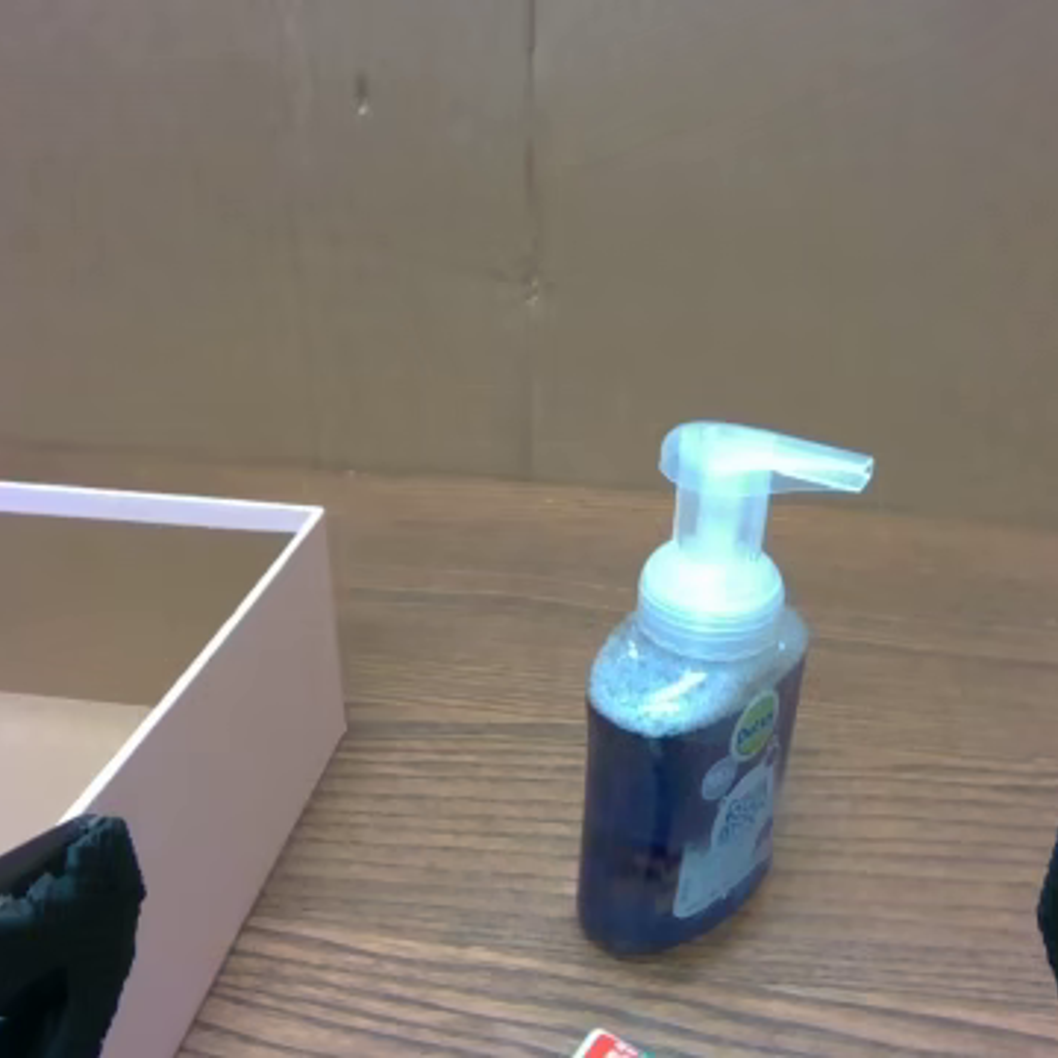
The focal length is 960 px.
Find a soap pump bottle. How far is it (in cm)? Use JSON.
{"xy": [695, 721], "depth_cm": 26.3}
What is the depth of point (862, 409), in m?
0.595
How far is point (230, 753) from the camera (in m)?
0.288
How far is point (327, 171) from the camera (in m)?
0.572
